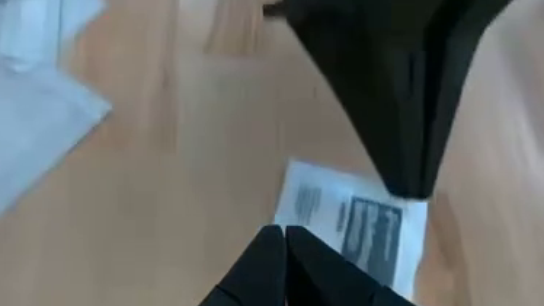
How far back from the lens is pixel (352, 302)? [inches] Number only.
2.7
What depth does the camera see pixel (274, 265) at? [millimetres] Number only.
82
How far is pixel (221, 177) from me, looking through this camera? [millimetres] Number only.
180
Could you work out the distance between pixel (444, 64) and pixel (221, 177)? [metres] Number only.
0.086
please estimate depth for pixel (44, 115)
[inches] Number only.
7.0
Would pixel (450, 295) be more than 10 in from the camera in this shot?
no
